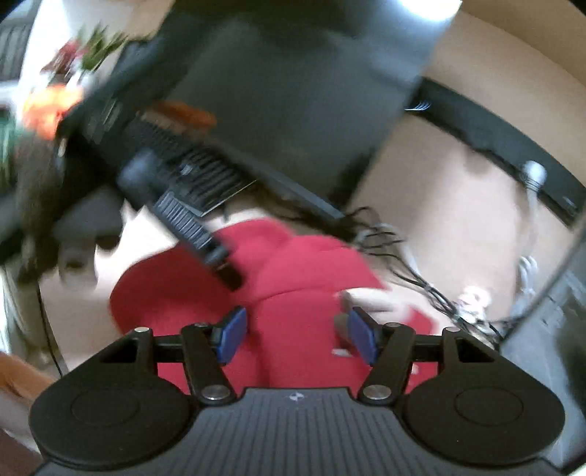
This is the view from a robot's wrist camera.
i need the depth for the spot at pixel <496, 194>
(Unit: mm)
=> 409 mm.
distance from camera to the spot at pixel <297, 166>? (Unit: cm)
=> 36.6 cm.
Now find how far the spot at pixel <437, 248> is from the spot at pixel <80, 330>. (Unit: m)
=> 0.595 m.
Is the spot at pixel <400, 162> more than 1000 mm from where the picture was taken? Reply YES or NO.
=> NO.
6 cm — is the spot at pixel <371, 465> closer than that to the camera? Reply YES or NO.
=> YES.
